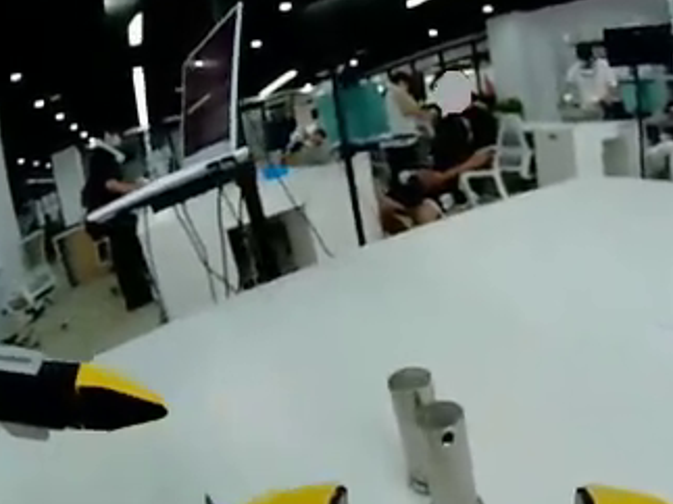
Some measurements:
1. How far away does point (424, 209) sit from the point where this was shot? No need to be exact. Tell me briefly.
Around 2.2 m.
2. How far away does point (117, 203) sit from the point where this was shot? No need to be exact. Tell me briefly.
Around 0.6 m.
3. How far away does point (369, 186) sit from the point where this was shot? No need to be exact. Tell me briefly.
Around 2.3 m.
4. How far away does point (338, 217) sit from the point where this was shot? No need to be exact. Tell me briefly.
Around 2.2 m.
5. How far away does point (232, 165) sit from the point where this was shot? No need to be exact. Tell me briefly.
Around 0.6 m.
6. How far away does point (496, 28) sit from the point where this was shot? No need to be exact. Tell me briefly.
Around 5.3 m.
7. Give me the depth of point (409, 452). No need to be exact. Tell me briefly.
Close to 0.2 m.
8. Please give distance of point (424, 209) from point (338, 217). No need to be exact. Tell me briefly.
Straight line: 0.4 m.
